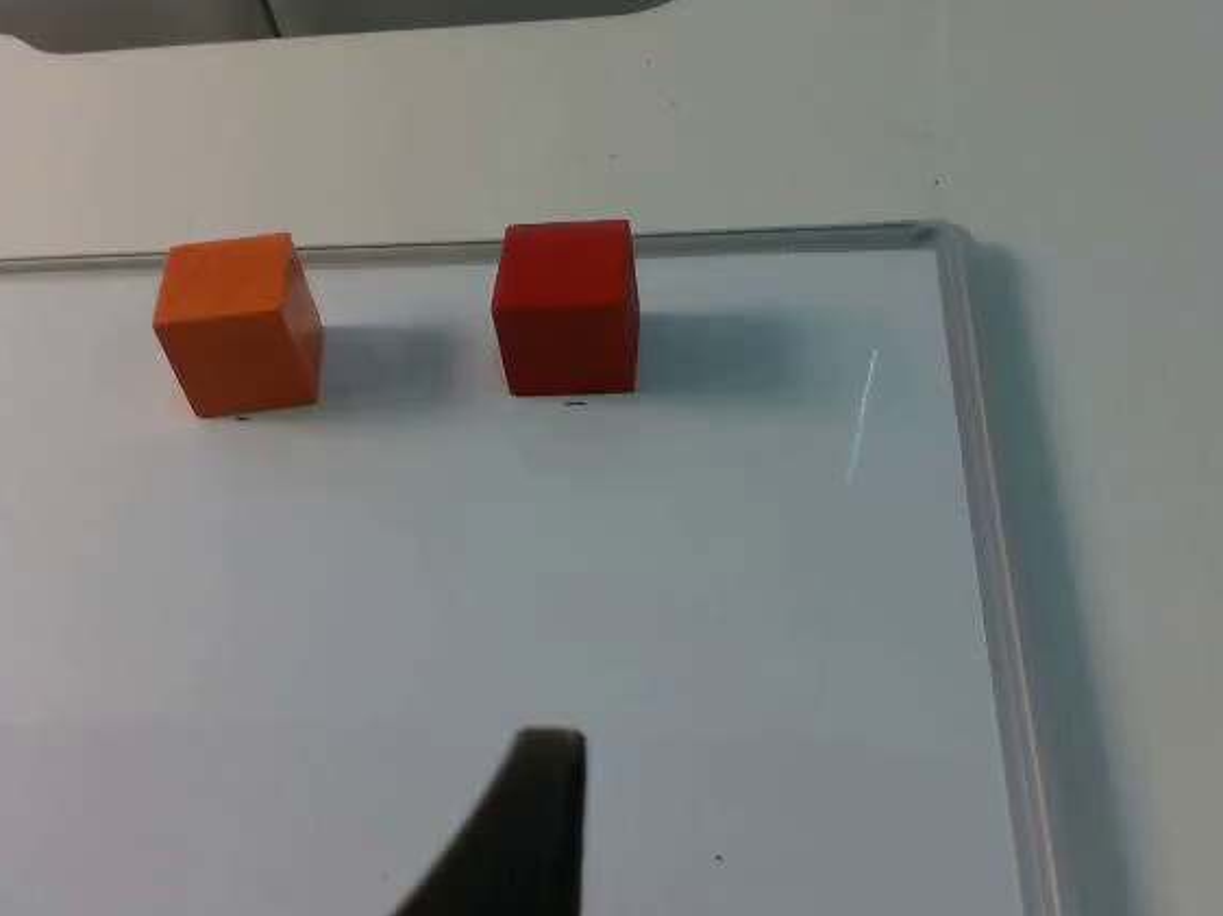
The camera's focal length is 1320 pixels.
Measured in 3D, the distance from the whiteboard located at column 251, row 649 to the red cube located at column 564, row 307 is 16.4 cm.
A gripper closing on the orange cube located at column 236, row 323 needs an opening of about 6.2 cm.
Seen from the camera, the orange cube located at column 236, row 323 lies at a depth of 50.0 cm.
